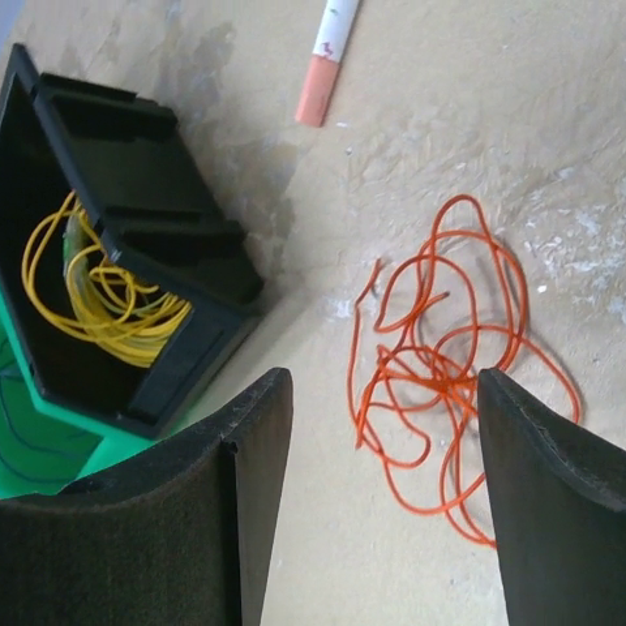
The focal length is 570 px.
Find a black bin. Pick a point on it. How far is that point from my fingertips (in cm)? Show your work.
Where the fingertips would meet: pixel (383, 380), depth: about 15.0 cm
Black bin: pixel (85, 137), depth: about 27.2 cm
Forward = object depth - fingertip depth = 27.2 - 15.0 = 12.2 cm
Right of the fingertips: about -14.6 cm
Down from the fingertips: about -10.5 cm
Distance = sqrt(forward^2 + right^2 + down^2) = sqrt(12.2^2 + (-14.6)^2 + (-10.5)^2) = 21.7 cm
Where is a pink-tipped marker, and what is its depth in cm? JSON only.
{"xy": [320, 98], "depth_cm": 25.5}
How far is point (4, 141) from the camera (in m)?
0.311
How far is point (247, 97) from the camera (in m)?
0.295
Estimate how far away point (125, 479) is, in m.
0.077
